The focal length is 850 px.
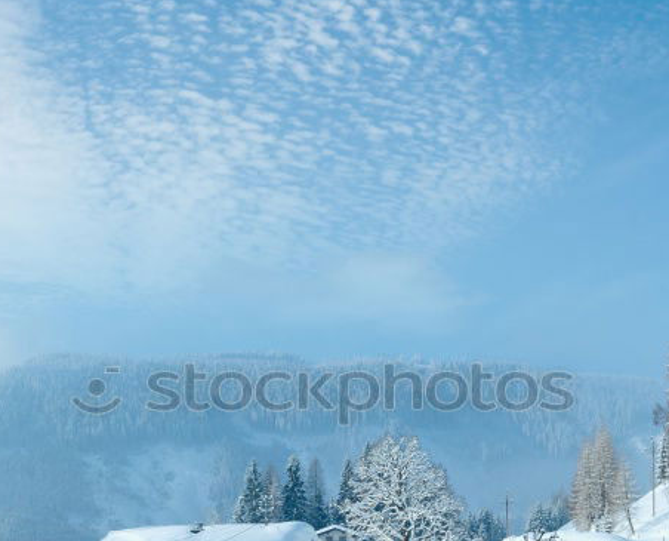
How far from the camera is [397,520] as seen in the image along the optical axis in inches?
1596

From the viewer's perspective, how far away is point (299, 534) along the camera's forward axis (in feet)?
140

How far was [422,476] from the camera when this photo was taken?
135 feet

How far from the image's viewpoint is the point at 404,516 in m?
40.1
